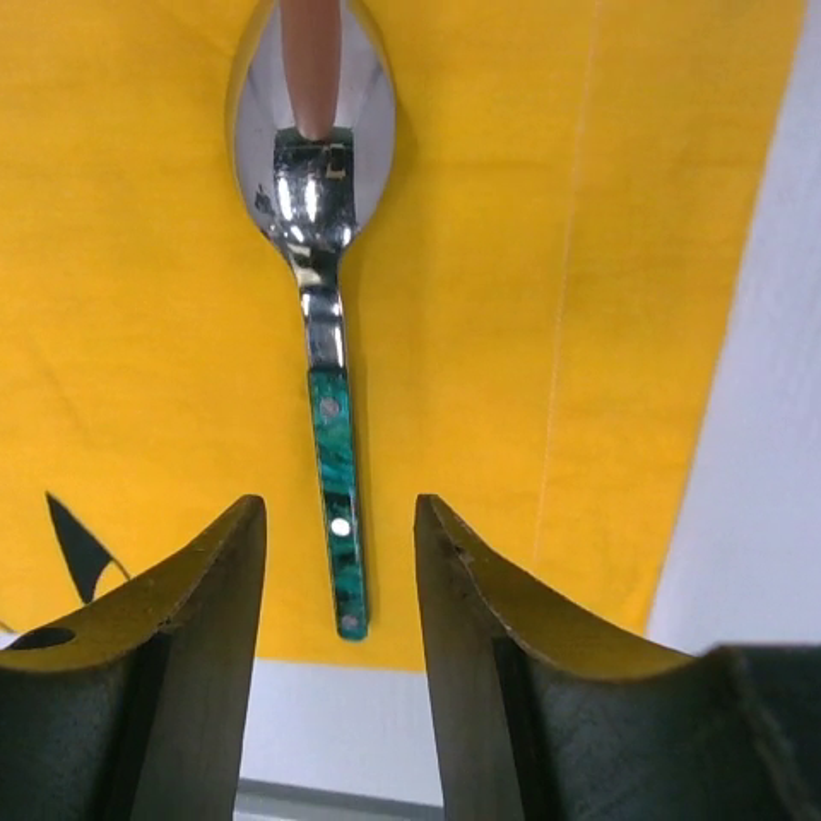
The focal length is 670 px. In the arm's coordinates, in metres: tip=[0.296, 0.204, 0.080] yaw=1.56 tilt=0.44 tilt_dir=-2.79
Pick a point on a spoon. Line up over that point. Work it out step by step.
Spoon: pixel (312, 192)
Spot straight below the gripper: (375, 392)
Gap right in the image ≈ -0.015 m
Gap up in the image ≈ 0.060 m
Image right, in the arm's axes = (cos(yaw), sin(yaw)) = (cos(1.56), sin(1.56)) = (0.011, 1.000)
Image up, in the arm's axes = (-sin(yaw), cos(yaw)) = (-1.000, 0.011)
Move = gap right * image right + gap up * image up = -0.015 * (0.011, 1.000) + 0.060 * (-1.000, 0.011) = (-0.060, -0.014) m
Target = tip + move = (0.296, 0.204) + (-0.060, -0.014) = (0.236, 0.190) m
Distance to move = sqrt((-0.060)^2 + (-0.014)^2) = 0.062 m
Lined up already (within 0.02 m)? 0.062 >= 0.02, so no
